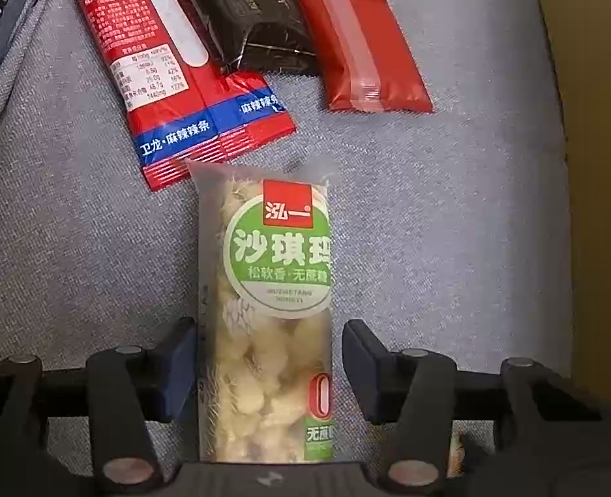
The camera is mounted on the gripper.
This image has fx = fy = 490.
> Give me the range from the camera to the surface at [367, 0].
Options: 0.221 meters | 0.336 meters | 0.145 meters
0.221 meters
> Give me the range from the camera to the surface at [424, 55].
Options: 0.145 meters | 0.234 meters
0.234 meters
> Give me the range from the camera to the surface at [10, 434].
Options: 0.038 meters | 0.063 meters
0.063 meters
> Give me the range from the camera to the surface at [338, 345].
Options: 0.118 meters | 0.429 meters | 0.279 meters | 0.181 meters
0.181 meters
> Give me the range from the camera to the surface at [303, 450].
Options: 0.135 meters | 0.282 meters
0.135 meters
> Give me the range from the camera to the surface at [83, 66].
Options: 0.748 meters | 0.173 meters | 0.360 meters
0.173 meters
